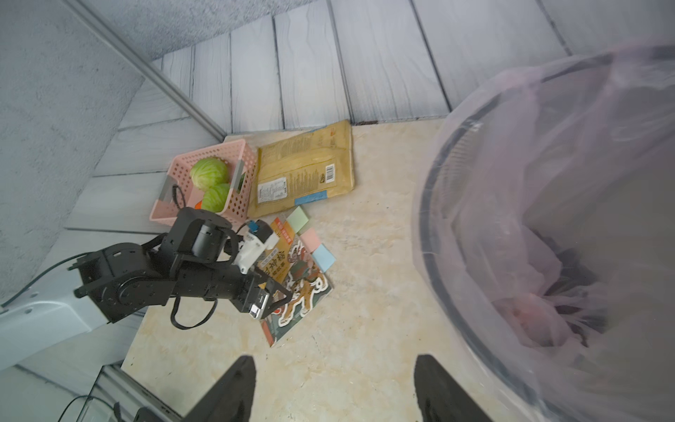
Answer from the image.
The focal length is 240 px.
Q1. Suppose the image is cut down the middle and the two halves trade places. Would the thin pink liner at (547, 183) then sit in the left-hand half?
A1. yes

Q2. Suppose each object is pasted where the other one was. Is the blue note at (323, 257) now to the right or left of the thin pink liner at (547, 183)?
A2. right

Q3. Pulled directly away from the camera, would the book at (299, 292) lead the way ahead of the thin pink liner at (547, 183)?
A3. yes

